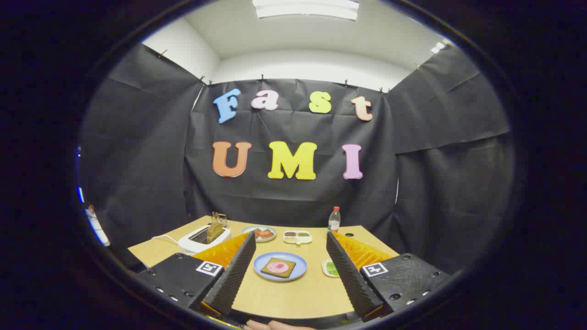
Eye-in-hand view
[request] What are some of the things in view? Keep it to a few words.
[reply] Table, plates, bottle, gripper jaws, wall letters
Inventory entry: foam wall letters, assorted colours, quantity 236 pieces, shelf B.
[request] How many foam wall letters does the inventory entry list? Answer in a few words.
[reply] 236 pieces
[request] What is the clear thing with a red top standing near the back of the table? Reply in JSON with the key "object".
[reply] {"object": "bottle"}
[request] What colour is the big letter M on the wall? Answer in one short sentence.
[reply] The letter M is yellow.
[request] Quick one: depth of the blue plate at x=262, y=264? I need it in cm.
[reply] I'd say 43.9 centimeters.
